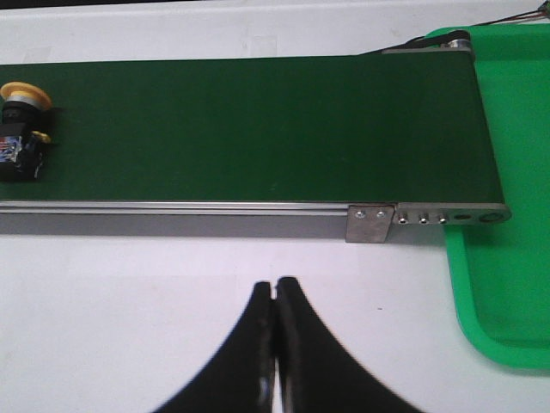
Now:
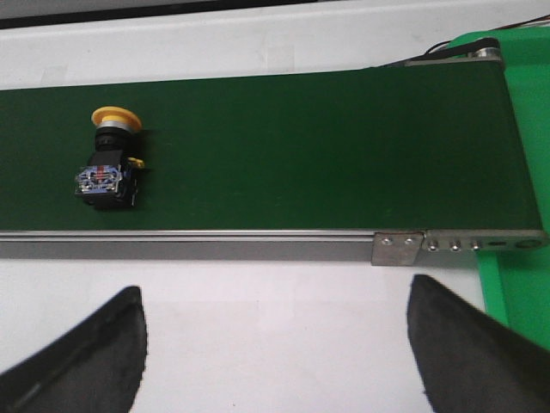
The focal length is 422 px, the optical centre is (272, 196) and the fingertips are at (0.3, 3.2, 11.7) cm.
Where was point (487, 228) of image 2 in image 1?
[453, 201]
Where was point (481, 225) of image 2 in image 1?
[448, 199]
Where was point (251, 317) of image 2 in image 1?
[228, 291]
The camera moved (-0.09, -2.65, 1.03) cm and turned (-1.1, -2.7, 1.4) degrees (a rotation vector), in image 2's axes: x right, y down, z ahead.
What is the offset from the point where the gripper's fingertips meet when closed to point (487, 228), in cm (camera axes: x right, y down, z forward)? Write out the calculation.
Same point in image 1: (453, 201)
Lens distortion: small
Corrected for the turn = (453, 201) rotated by (1.1, 2.7, -1.4) degrees = (477, 188)
Shift in y = 188 - 228 = -40 px
Pixels from centre = 188 - 196 = -8 px
Depth = (focal length * move down - pixels from centre * move ahead) / shift = (422 * (-2.65) - (-8) * 1.03) / (-40) = (-1118.3 - (-8.24)) / (-40) = -1110.06 / (-40) = 27.8 cm
Right of the camera ≈ 14.0 cm
Down from the camera ≈ 2.1 cm
Offset = (right, down, depth) - fingertips = (14.0, 2.1, 27.8) - (0.3, 3.2, 11.7) = (13.7, -1.1, 16.1) cm
Is that point where the fingertips would close? no
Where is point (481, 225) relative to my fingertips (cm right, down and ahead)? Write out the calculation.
Same point in image 1: (448, 199)
Lens distortion: small
Corrected for the turn = (448, 199) rotated by (1.1, 2.7, -1.4) degrees = (472, 186)
Shift in y = 186 - 225 = -39 px
Pixels from centre = 186 - 196 = -10 px
Depth = (focal length * move down - pixels from centre * move ahead) / shift = (422 * (-2.65) - (-10) * 1.03) / (-39) = (-1118.3 - (-10.3)) / (-39) = -1108 / (-39) = 28.4 cm
Right of the camera = (x - centre x) * depth / focal length = (481 - 272) * 28.4 / 422 = 14.1 cm
Down from the camera = (y - centre y) * depth / focal length = (225 - 196) * 28.4 / 422 = 2.0 cm
Offset = (right, down, depth) - fingertips = (14.1, 2.0, 28.4) - (0.3, 3.2, 11.7) = (13.8, -1.2, 16.7) cm
Is that point where the fingertips would close? no
